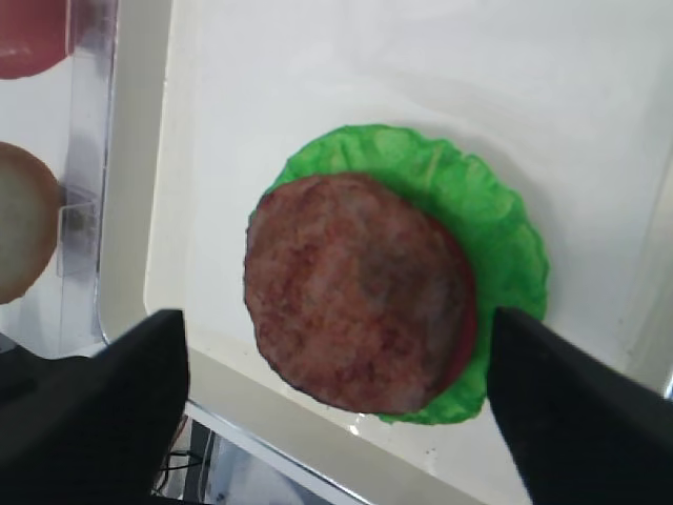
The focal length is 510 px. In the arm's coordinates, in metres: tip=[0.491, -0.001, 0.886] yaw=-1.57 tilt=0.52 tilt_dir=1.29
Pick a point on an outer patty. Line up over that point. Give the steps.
Outer patty: at (355, 289)
Spot straight below the gripper: (404, 288)
Offset right in the image ≈ -0.015 m
Offset up in the image ≈ -0.002 m
Image right, in the arm's axes = (cos(yaw), sin(yaw)) = (cos(-1.57), sin(-1.57)) = (0.001, -1.000)
Image up, in the arm's axes = (-sin(yaw), cos(yaw)) = (1.000, 0.001)
Move = offset right * image right + offset up * image up = -0.015 * (0.001, -1.000) + (-0.002) * (1.000, 0.001) = (-0.002, 0.015) m
New position = tip + move = (0.491, -0.001) + (-0.002, 0.015) = (0.489, 0.014) m
Length of the move = sqrt((-0.002)^2 + 0.015^2) = 0.015 m
Lined up before moving (within 0.02 m)? 0.015 < 0.02, so yes
